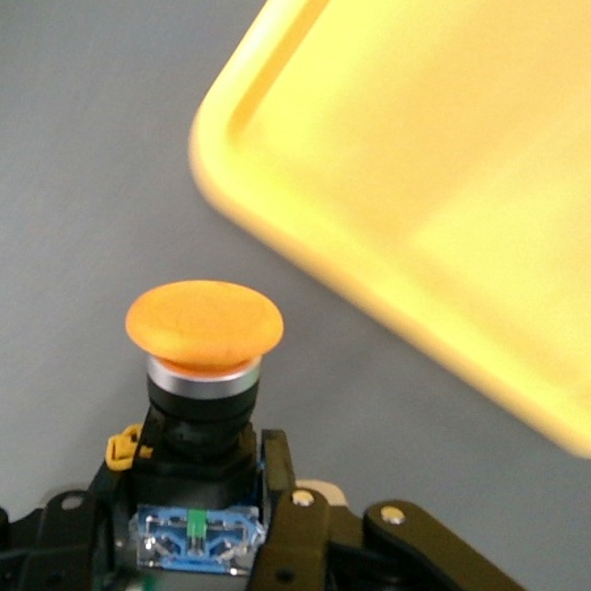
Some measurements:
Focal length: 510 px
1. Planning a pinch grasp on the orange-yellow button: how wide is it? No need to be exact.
0.04 m
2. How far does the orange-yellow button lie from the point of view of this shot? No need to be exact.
0.12 m
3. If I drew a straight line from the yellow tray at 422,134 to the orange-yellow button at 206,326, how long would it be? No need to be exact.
0.20 m
